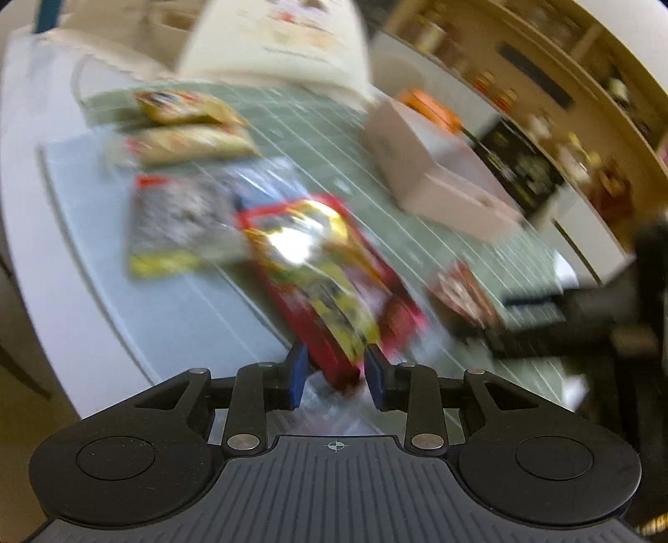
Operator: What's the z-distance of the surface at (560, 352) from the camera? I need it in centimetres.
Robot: About 14.9 centimetres from the camera.
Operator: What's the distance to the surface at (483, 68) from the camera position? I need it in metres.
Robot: Close to 1.254 metres.
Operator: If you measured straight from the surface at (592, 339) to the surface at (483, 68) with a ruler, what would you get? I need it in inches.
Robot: Somewhere around 67.5 inches.
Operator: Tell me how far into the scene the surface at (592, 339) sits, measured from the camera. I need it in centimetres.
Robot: It's 14.3 centimetres away.
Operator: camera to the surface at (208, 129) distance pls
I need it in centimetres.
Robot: Roughly 22.2 centimetres.
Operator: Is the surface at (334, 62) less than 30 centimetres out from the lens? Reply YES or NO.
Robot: NO.
